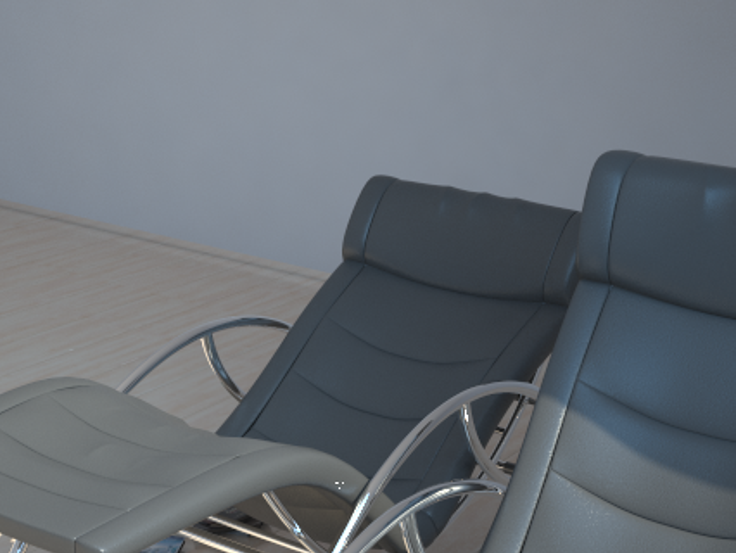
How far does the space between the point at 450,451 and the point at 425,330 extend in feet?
1.53

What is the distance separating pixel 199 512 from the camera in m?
2.87

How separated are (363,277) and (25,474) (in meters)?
1.57

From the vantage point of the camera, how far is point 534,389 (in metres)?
3.89

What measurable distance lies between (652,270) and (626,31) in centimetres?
267

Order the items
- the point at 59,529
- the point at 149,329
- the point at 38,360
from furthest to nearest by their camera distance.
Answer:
the point at 149,329
the point at 38,360
the point at 59,529

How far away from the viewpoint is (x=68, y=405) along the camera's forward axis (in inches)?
130

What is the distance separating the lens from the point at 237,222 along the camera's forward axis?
7.02 m

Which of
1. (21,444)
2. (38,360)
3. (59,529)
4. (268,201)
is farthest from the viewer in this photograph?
(268,201)

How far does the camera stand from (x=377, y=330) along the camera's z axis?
165 inches

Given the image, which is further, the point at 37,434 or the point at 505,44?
the point at 505,44

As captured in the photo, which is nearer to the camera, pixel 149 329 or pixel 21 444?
pixel 21 444

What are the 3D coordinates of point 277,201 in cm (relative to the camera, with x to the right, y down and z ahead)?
(-41, -34, 687)

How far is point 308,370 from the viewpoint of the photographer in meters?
4.12

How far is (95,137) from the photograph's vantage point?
291 inches

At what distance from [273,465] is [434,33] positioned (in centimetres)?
352

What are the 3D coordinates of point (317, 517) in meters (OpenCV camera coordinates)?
(-0.12, 0.55, 3.53)

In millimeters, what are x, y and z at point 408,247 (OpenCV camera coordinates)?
(112, -82, 4330)

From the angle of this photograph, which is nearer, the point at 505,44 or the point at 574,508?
the point at 574,508

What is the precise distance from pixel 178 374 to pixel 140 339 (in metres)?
0.42

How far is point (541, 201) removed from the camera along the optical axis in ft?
20.2

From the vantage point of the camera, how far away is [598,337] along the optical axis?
333cm

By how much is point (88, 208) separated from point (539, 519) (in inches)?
186
